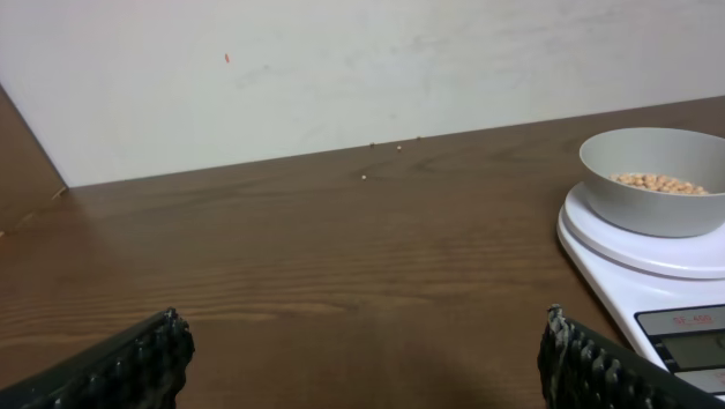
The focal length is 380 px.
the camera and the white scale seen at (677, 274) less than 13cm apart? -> No
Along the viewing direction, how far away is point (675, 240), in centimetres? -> 27.4cm
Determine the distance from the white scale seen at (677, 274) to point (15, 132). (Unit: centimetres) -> 84.5cm
